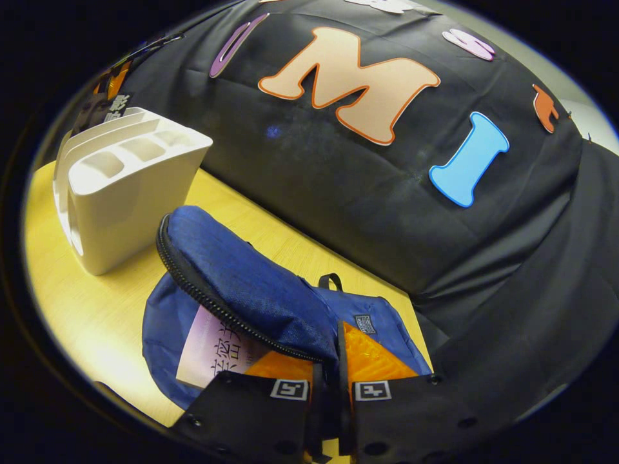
greater camera distance (the spot at (234, 160), the spot at (427, 197)):
spot at (234, 160)
the spot at (495, 328) to the spot at (229, 201) dist (inches):
41.1
farther one between the spot at (383, 154) and the spot at (229, 201):
spot at (229, 201)
the spot at (413, 239) camera depth (inches):
20.1
